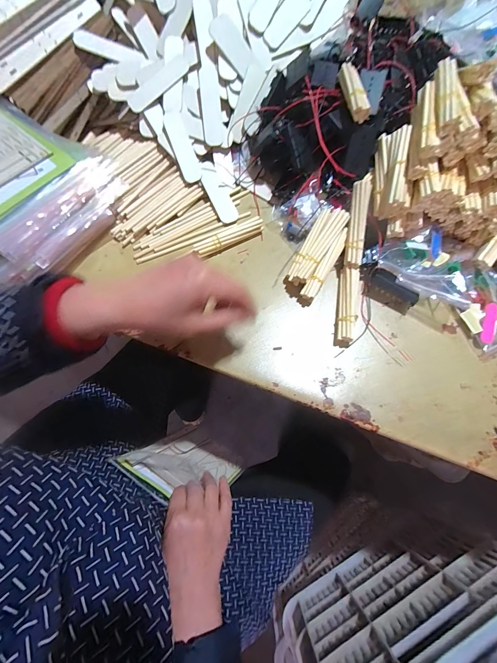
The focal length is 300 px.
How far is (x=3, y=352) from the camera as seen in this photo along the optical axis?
0.246 meters

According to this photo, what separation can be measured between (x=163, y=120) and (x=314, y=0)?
30.2 cm

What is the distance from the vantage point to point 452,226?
0.388 m

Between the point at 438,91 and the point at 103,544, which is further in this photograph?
the point at 438,91

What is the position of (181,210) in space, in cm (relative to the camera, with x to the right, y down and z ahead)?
(-10.0, -17.9, 42.7)

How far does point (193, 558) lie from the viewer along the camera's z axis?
33.9 centimetres

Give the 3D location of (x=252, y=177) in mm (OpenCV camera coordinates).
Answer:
(6, -241, 451)

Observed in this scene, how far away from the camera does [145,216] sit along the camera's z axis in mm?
416

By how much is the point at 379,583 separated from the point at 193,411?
1.808ft

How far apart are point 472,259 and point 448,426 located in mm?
204

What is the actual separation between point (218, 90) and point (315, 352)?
40.2 cm

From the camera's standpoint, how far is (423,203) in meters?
0.345

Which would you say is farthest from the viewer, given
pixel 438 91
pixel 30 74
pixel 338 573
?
pixel 338 573

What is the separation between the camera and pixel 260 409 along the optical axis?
99.5 centimetres

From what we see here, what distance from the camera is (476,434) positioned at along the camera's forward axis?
32.7 cm

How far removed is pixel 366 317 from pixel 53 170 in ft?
1.392

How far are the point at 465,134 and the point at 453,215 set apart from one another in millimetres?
89

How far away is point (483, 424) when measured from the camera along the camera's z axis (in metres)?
0.332

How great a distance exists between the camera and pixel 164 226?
416 mm

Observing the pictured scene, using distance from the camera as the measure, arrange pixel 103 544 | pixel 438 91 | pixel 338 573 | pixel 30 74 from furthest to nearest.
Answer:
pixel 338 573, pixel 30 74, pixel 438 91, pixel 103 544

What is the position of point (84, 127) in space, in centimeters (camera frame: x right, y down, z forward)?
(-27.0, -33.5, 46.4)

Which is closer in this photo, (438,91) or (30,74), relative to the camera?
(438,91)

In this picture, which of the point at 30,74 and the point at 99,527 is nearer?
the point at 99,527
